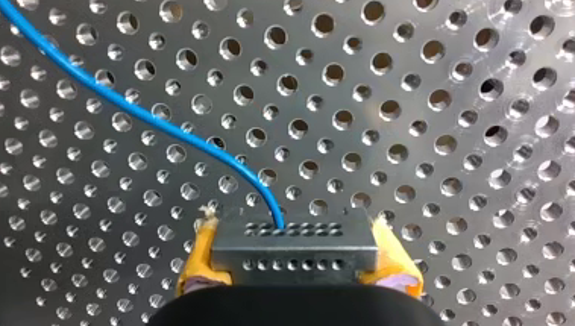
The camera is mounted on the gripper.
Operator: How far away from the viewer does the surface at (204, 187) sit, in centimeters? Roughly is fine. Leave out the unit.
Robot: 22
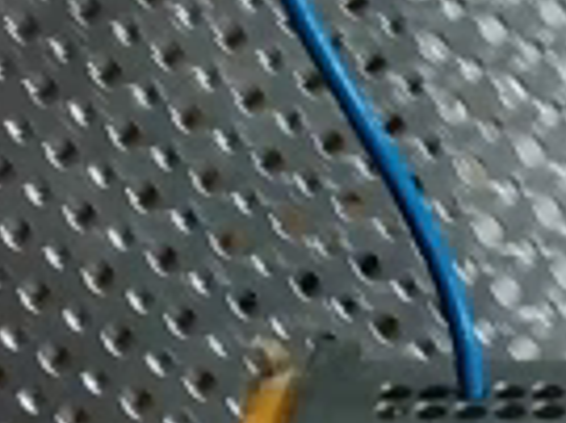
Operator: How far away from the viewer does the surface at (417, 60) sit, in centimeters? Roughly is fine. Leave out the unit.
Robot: 40
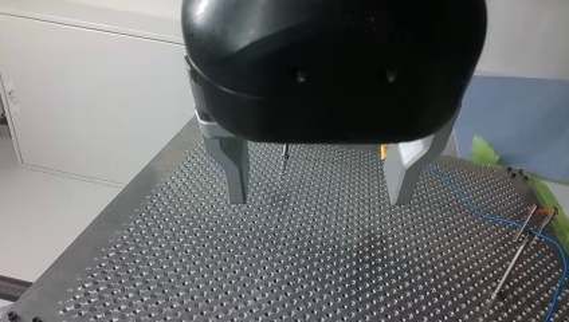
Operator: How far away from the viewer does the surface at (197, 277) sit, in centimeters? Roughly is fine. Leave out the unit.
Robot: 57
